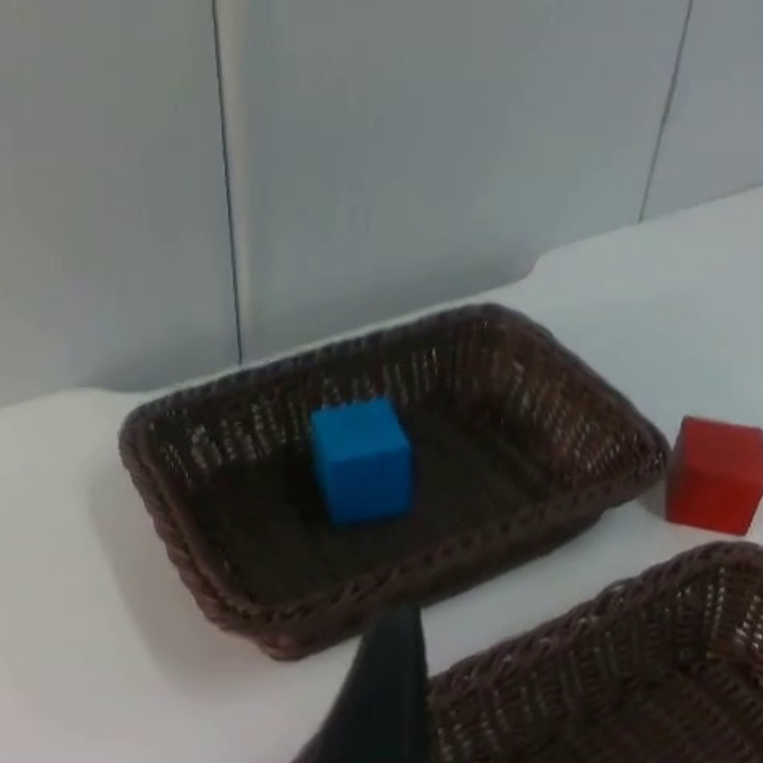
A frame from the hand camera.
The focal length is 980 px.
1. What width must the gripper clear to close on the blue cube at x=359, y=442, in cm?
Around 5.7 cm across.
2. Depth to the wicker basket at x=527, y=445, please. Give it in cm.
It's about 65.4 cm away.
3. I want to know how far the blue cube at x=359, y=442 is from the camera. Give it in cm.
Estimated at 57.1 cm.
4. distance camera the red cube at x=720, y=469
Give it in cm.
Approximately 59.5 cm.
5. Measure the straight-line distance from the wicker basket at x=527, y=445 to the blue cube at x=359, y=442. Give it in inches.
Somewhere around 5.5 in.
